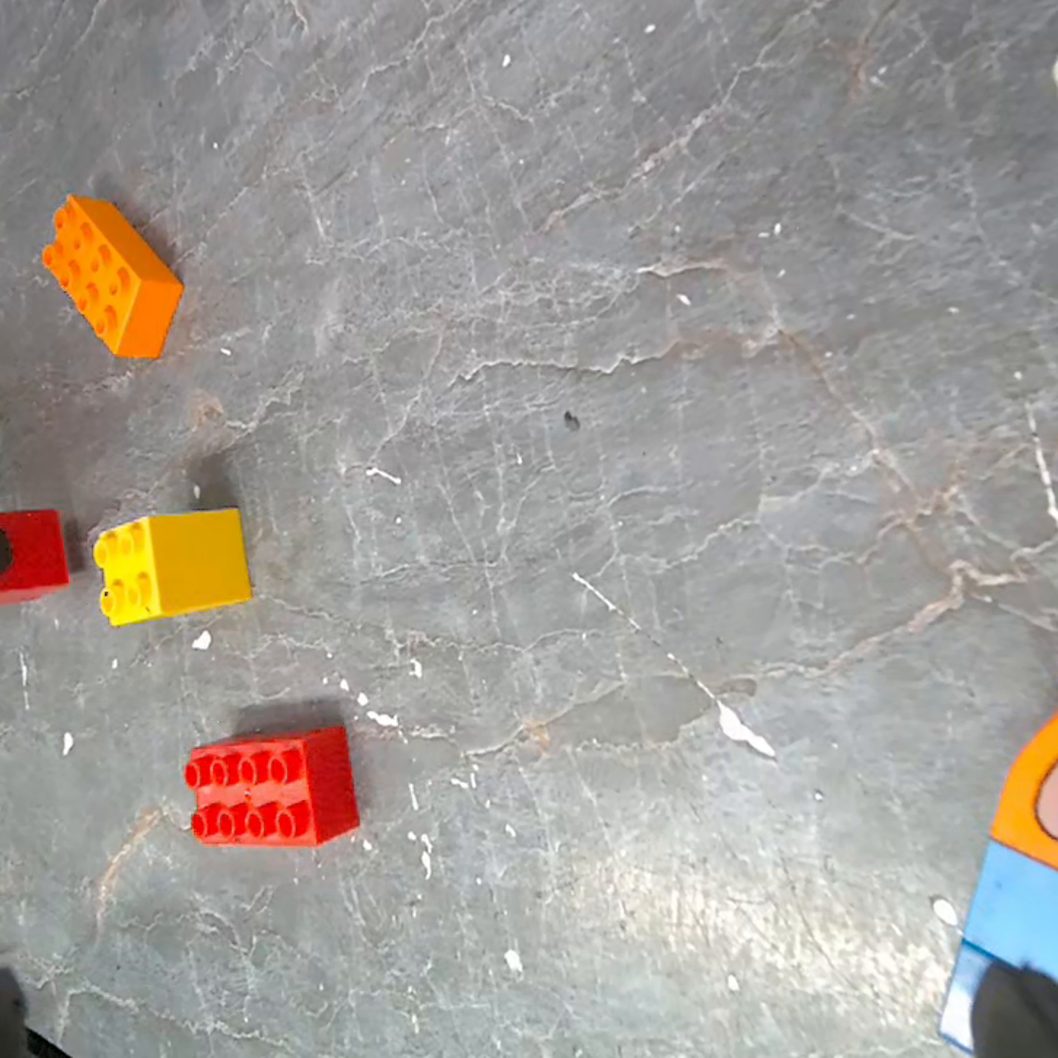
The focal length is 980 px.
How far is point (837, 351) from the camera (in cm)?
22.4
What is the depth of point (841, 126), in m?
0.222
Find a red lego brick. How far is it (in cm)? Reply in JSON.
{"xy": [273, 790], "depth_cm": 32.3}
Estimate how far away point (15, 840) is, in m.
0.472
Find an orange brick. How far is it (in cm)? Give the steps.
Location: (108, 268)
Opposite edges: (57, 212), (165, 339)
Span in pixels = √((165 − 57)² + (339 − 212)²) = 167 px
True span ≈ 6.9 cm
Depth = focal length × true span ÷ span in pixels = 980 × 6.9 ÷ 167 = 40.5 cm
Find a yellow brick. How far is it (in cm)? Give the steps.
Location: (175, 560)
Opposite edges: (104, 575), (245, 554)
Span in pixels = √((245 − 104)² + (575 − 554)²) = 143 px
True span ≈ 5.0 cm
Depth = focal length × true span ÷ span in pixels = 980 × 5.0 ÷ 143 = 34.3 cm
